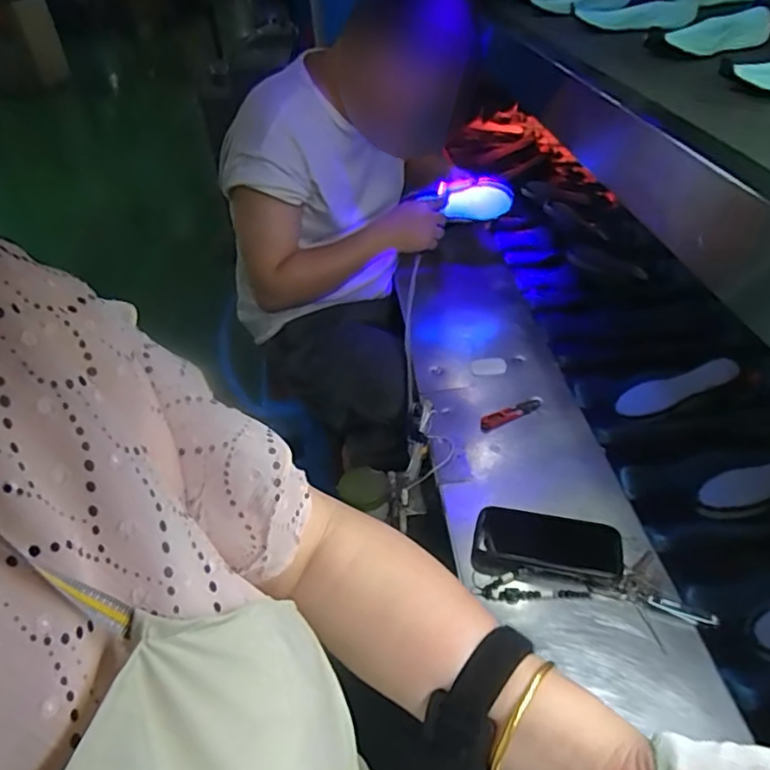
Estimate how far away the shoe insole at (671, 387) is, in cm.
90.8
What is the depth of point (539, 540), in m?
0.68
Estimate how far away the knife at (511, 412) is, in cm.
87.9
